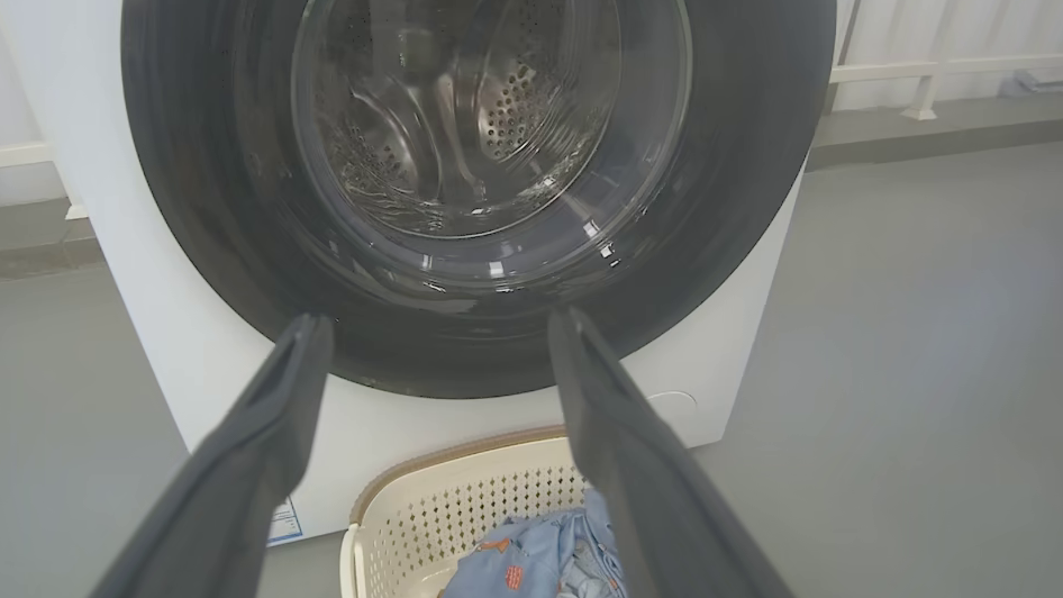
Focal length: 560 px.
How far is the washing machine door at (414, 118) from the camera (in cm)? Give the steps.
True size: about 47.2 cm
Edges: (129, 118), (817, 118)
Apparent size = 817 - 129 = 688 px
Depth = focal length * true size / apparent size = 560 * 47.2 / 688 = 38.4 cm
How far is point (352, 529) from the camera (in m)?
0.47
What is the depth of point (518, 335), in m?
0.47
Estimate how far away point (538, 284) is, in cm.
48.2
